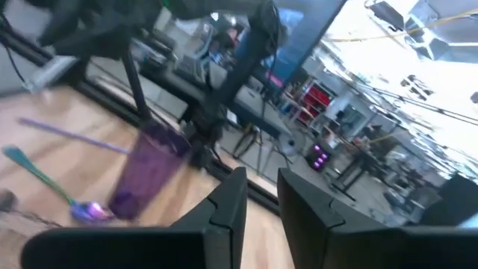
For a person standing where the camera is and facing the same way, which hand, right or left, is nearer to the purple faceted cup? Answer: left
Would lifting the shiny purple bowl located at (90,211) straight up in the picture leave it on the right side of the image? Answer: no
